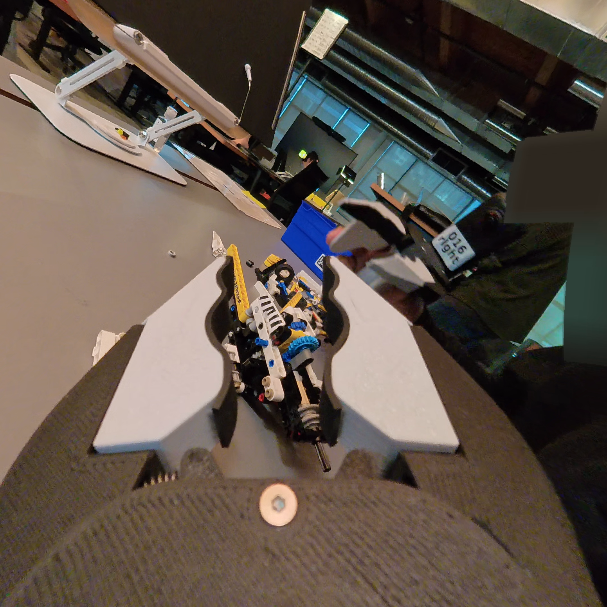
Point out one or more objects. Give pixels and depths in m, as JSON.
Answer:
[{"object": "grey table", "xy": [30, 280], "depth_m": 0.170}, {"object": "white arm stand", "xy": [74, 120], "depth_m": 0.406}]

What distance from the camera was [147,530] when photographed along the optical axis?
0.047 meters

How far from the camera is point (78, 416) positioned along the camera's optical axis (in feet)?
0.214

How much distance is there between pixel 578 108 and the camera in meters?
3.431

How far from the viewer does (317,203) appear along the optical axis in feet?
14.214

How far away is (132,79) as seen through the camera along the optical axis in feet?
12.730

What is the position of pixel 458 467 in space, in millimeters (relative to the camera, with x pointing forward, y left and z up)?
(63, -28, -31)

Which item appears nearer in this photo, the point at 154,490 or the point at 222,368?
the point at 154,490

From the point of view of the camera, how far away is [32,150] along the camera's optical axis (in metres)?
0.278

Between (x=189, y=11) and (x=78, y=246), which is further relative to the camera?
(x=189, y=11)

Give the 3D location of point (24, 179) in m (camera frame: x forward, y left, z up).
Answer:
(0.236, 0.227, 0.100)

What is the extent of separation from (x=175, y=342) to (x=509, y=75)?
5.134m

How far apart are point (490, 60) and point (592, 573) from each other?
4841 millimetres

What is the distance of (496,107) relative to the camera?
415.6 centimetres

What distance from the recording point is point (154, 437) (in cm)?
6.3

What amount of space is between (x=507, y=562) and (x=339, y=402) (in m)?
0.035

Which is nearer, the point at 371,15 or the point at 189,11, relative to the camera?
the point at 189,11

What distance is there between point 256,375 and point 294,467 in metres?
0.063
